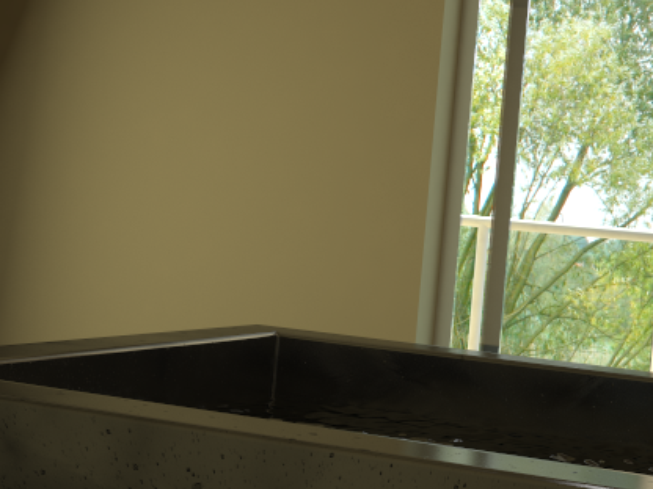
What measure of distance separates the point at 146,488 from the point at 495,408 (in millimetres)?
974

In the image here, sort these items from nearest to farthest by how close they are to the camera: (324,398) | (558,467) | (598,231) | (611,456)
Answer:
(558,467)
(611,456)
(324,398)
(598,231)

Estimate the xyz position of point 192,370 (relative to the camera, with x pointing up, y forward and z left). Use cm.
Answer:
(-20, 226, 21)

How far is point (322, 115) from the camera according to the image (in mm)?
4952

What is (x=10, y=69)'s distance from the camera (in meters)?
5.56

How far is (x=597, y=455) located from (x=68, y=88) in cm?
375

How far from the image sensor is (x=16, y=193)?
18.2 feet

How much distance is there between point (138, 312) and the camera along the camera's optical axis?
528cm

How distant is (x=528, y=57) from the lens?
4.78 metres

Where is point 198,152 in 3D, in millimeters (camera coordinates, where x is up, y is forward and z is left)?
(337, 5175, 462)

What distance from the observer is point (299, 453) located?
1375mm

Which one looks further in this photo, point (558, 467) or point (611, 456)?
point (611, 456)

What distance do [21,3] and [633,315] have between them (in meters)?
2.67

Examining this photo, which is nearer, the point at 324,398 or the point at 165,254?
the point at 324,398

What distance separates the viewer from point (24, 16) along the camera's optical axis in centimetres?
553

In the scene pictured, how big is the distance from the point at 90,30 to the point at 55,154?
0.49 meters

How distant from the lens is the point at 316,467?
1.37 metres

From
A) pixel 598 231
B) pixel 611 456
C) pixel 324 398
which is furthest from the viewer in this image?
pixel 598 231

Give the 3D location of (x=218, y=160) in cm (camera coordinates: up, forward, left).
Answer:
(31, 514, 39)

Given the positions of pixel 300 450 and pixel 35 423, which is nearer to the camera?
pixel 300 450

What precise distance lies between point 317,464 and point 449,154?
3.61 m

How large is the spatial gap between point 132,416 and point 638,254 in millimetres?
3381

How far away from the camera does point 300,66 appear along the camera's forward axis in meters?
4.99
